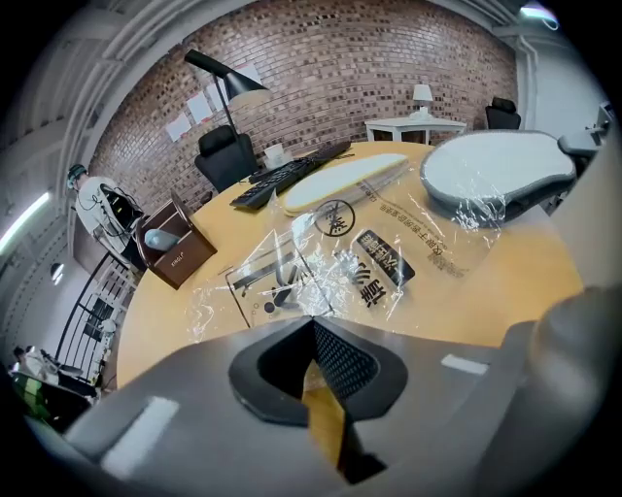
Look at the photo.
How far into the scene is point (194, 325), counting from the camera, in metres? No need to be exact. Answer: 0.14 m from the camera.
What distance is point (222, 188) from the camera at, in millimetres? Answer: Estimated at 1102 mm.
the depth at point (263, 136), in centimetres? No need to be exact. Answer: Somewhere near 125 cm.
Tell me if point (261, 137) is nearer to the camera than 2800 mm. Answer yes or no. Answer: yes
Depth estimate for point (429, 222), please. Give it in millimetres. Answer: About 143 mm from the camera.
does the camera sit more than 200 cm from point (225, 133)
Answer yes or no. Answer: no
